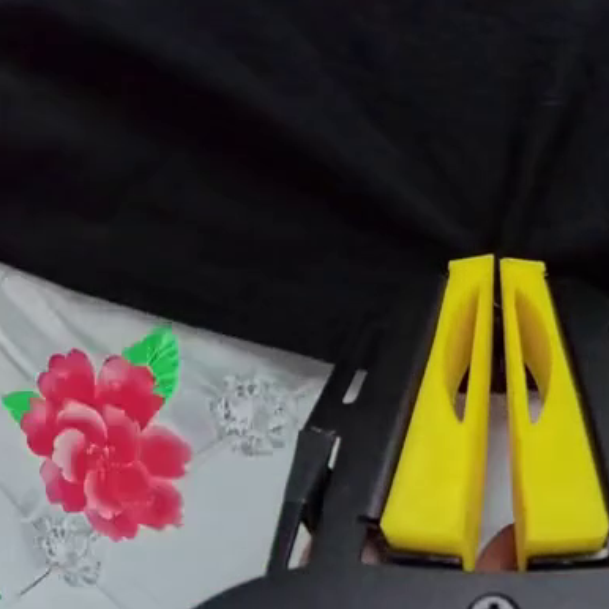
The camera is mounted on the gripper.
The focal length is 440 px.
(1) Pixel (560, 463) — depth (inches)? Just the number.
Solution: 2.4
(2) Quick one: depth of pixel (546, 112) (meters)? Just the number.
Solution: 0.167
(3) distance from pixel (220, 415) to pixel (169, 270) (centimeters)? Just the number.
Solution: 6.5
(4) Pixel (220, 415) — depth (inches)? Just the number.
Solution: 7.7
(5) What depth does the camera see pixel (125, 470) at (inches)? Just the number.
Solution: 7.9
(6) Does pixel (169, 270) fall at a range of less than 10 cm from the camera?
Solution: no
